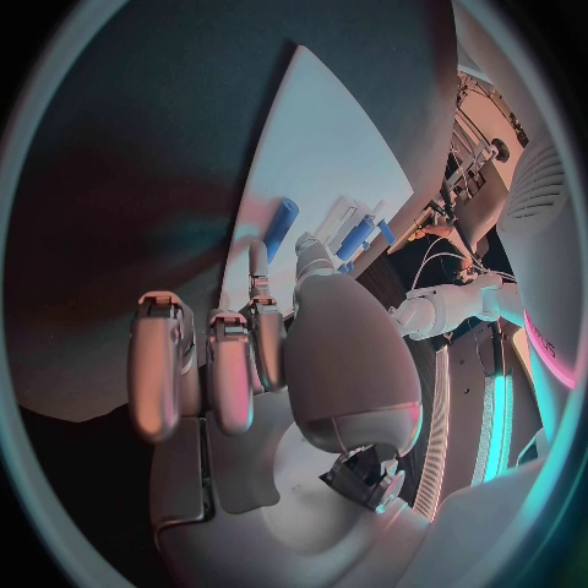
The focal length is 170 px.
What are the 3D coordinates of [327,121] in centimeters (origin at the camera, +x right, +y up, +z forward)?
(2.4, 8.8, 8.2)

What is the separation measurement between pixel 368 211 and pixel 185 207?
19.5cm

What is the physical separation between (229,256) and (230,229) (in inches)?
0.85

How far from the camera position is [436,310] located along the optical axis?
319mm

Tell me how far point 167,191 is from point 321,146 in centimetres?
9.9

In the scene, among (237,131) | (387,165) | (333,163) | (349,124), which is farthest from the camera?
(387,165)

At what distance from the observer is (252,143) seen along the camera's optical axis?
7.5 centimetres

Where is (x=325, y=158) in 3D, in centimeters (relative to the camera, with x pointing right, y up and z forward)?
(2.7, 8.0, 10.6)

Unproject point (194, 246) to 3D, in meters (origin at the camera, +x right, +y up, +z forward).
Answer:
(-0.068, 0.027, 0.105)

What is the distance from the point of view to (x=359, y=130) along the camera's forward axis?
3.84 inches

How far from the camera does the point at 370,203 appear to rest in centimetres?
20.7

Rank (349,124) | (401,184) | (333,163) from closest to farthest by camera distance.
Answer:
(349,124) → (333,163) → (401,184)

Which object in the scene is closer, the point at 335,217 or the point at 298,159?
the point at 298,159

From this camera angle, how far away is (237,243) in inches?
4.87

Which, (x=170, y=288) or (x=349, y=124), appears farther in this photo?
(x=170, y=288)

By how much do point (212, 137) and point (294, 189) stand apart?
0.224 feet

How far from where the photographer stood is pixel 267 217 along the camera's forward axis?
0.12 meters

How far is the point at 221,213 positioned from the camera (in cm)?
9.9

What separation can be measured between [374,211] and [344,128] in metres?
0.17

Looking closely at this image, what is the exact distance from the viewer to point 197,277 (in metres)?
0.13

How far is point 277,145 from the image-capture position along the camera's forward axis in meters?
0.08

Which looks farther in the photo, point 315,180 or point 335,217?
point 335,217

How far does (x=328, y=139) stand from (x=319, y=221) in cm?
8.0
